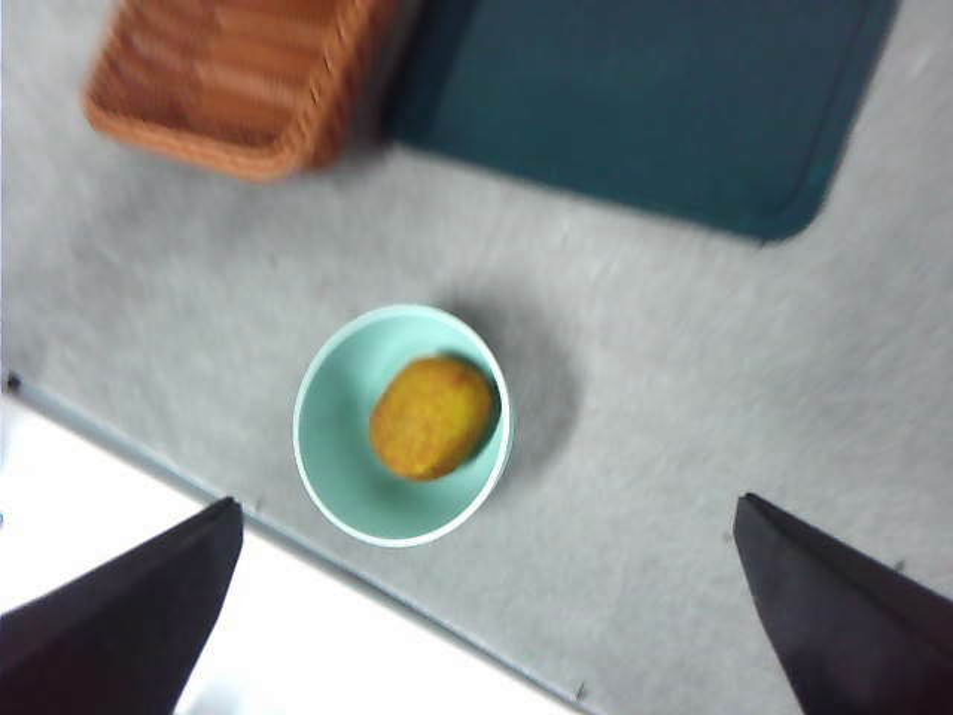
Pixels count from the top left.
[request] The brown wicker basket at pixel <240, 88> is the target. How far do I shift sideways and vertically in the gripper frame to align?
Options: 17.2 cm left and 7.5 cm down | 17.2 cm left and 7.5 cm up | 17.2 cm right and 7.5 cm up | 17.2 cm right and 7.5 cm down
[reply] 17.2 cm left and 7.5 cm up
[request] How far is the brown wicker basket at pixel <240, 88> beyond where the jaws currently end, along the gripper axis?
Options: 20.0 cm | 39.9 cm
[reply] 39.9 cm
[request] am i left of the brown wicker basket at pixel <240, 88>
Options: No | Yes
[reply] No
